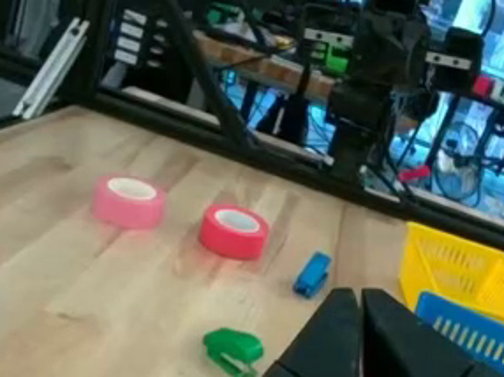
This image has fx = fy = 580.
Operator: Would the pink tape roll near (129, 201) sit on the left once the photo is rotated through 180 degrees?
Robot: No
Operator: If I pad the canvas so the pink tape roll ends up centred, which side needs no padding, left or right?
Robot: Right
